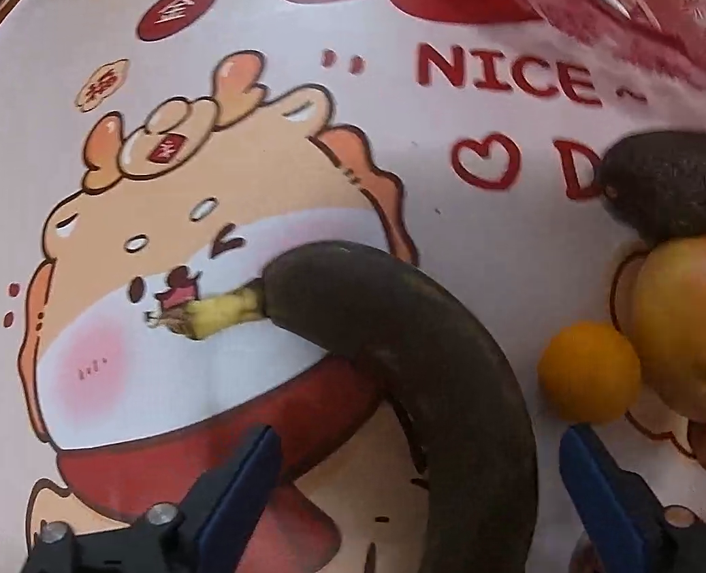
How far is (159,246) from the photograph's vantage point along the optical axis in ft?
0.50

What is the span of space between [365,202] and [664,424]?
5.56 inches

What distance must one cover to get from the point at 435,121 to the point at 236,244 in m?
0.09

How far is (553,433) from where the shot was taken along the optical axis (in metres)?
0.12

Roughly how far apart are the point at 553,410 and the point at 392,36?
0.599ft

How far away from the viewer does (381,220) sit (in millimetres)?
149

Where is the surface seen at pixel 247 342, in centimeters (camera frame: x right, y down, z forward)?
(-3.6, 1.8, 13.8)

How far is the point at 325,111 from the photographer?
166mm

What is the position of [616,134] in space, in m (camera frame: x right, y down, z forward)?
(0.119, -0.074, 0.158)

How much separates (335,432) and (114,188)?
14.2 cm

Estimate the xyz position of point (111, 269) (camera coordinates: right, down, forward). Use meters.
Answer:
(-0.099, -0.009, 0.151)

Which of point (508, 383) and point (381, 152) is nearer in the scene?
point (508, 383)

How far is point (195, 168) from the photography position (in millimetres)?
162

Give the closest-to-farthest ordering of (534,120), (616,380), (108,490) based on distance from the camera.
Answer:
(616,380)
(108,490)
(534,120)

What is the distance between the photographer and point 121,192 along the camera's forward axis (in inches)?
6.38

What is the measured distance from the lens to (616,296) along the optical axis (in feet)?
0.44

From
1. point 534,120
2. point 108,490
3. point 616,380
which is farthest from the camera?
point 534,120

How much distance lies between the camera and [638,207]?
12.3 centimetres

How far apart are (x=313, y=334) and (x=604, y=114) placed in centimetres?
16.6

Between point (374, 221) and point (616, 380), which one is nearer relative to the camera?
point (616, 380)

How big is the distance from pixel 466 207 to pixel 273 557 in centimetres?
14.0

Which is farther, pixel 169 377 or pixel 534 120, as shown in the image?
pixel 534 120

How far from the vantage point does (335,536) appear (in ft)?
0.38
